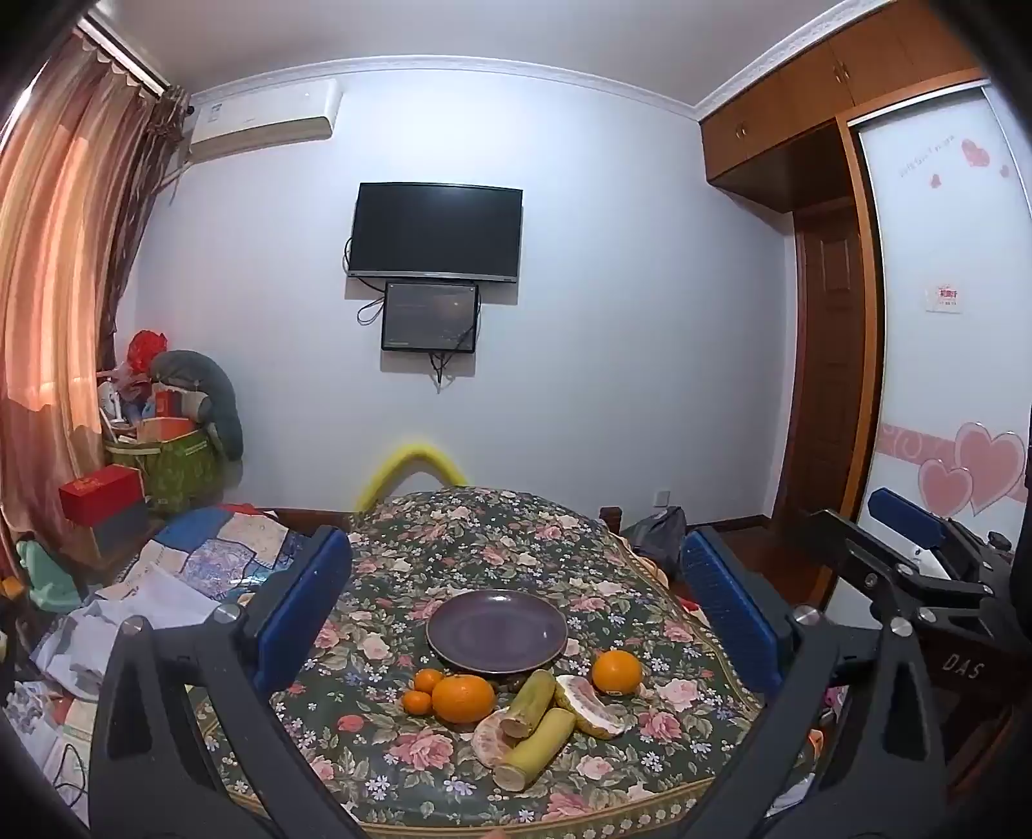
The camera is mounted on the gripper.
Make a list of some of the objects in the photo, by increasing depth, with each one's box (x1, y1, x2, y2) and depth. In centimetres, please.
- cut pomelo piece: [471, 709, 513, 769]; 28.4 cm
- green sugarcane piece: [501, 669, 555, 740]; 31.9 cm
- orange fruit: [432, 674, 495, 724]; 32.7 cm
- orange fruit: [402, 690, 432, 716]; 33.2 cm
- cut pomelo piece: [555, 674, 630, 740]; 36.0 cm
- orange fruit: [413, 668, 444, 694]; 36.6 cm
- orange fruit: [591, 650, 642, 695]; 38.8 cm
- dark round plate: [426, 590, 568, 676]; 50.3 cm
- black flat-screen television: [348, 183, 522, 281]; 149.4 cm
- small black monitor: [381, 281, 479, 354]; 156.9 cm
- black plastic bag: [620, 506, 686, 581]; 164.2 cm
- yellow foam tube: [356, 443, 467, 512]; 168.3 cm

